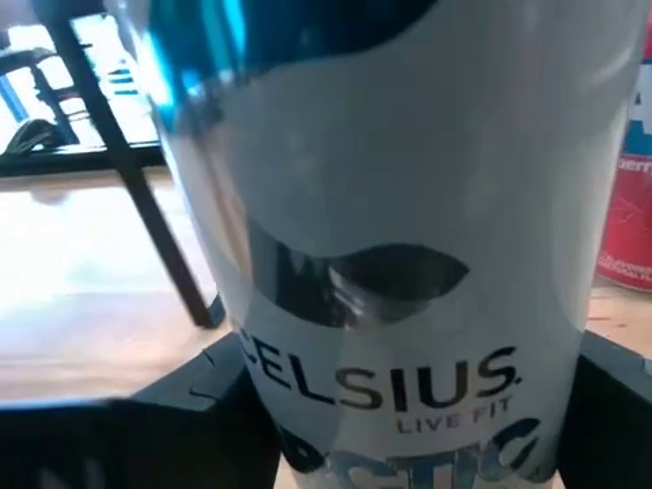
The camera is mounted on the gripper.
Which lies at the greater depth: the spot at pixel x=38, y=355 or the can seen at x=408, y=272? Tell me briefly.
The spot at pixel x=38, y=355, it's more distant.

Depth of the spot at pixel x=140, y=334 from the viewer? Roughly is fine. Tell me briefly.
Roughly 231 millimeters.

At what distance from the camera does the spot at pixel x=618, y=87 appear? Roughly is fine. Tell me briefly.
About 43 millimeters.

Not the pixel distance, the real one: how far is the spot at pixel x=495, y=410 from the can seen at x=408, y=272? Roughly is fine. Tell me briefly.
Roughly 27 millimeters.

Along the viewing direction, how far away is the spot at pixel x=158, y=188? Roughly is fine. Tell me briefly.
389 millimeters from the camera.

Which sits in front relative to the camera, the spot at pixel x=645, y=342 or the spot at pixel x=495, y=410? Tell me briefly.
Looks like the spot at pixel x=495, y=410.

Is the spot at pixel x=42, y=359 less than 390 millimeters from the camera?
Yes

